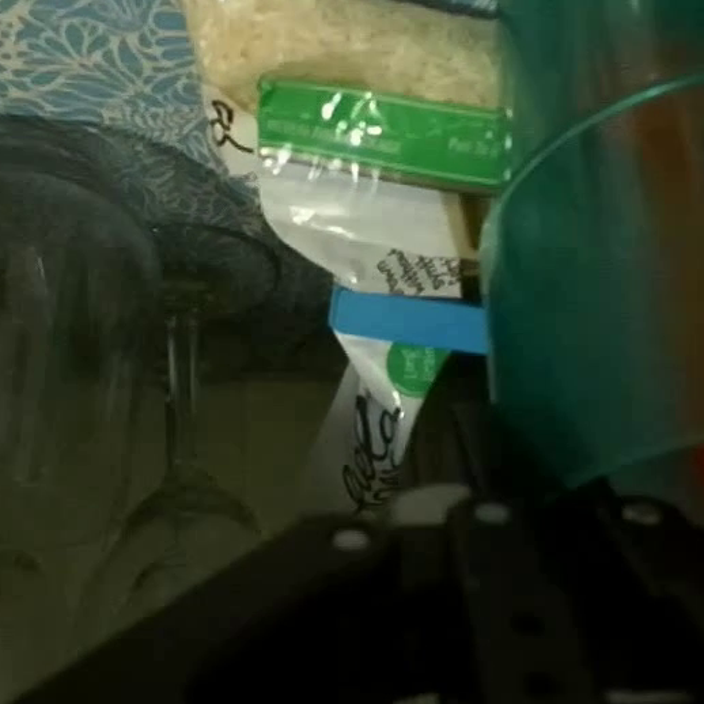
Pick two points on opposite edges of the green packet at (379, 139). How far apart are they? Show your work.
Real size ~ 1.8 cm
Edges: (375, 168), (387, 94)
Size in the image = sqrt((387 - 375)**2 + (168 - 94)**2) = 75 px
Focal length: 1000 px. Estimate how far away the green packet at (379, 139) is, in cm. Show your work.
Depth = focal length * real size / size in the image = 1000 * 1.8 / 75 = 24.0 cm
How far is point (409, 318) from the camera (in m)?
0.272
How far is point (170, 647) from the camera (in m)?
0.101
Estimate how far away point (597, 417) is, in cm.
13.6
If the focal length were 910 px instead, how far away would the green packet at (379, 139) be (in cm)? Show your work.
Depth = focal length * real size / size in the image = 910 * 1.8 / 75 = 21.8 cm
